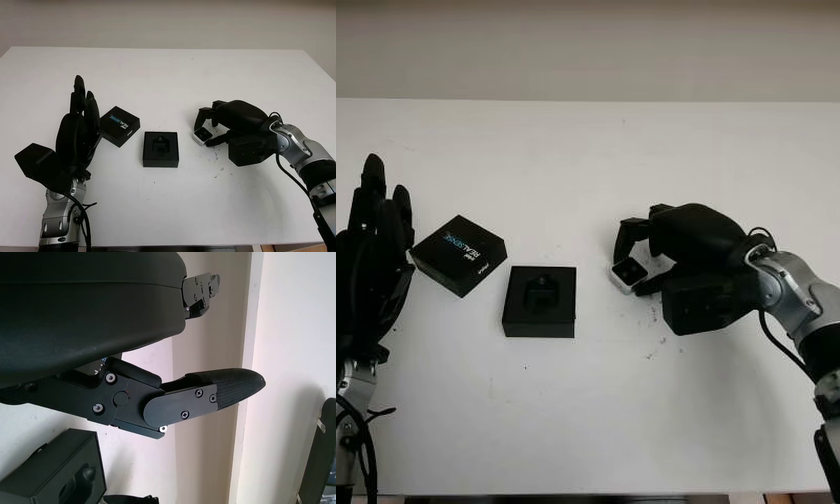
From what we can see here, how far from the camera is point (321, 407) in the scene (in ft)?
0.861

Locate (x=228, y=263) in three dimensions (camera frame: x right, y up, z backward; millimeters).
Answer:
(66, 124, -223)

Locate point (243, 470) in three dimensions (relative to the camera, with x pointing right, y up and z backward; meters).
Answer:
(0.117, -0.145, -0.318)

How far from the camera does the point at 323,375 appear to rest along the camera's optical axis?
0.247 metres

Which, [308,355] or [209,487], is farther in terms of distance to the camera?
[209,487]

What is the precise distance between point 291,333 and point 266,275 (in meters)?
0.071

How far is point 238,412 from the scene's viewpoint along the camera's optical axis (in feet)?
0.884

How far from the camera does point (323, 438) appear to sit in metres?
0.264

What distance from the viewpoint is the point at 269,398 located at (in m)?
0.267

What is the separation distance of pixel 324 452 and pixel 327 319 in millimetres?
168

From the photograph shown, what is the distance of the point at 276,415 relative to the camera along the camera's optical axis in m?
0.275

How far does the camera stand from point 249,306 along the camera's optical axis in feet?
0.730

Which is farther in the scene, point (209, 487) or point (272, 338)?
point (209, 487)

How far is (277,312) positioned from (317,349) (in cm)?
6.5

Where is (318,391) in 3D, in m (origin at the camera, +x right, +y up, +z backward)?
(0.188, -0.018, -0.255)

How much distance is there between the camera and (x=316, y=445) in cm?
27.6

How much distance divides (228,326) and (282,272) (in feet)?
0.250

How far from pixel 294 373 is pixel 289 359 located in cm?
1.9

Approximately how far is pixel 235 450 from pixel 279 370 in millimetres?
125

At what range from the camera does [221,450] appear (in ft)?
1.036

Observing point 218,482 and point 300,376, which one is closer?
point 300,376
